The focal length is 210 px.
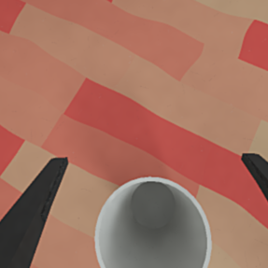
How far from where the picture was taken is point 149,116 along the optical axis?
27.9cm

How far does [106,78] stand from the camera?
29.0 cm

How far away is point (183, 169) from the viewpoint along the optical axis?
27.0 centimetres

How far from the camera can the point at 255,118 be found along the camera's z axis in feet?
0.871

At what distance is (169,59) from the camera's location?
0.283 m

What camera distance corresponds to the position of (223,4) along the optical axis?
0.282 meters

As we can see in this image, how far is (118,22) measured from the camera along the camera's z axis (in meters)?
0.295

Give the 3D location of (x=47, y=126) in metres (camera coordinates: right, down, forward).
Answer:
(-0.122, -0.012, 0.293)

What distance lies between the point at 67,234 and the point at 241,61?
1.069 feet

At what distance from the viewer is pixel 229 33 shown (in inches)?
10.92

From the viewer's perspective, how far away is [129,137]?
0.918 feet

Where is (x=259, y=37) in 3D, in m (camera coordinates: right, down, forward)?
(0.179, -0.137, 0.273)

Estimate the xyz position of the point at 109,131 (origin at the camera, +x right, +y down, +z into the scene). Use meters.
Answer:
(-0.033, -0.005, 0.283)
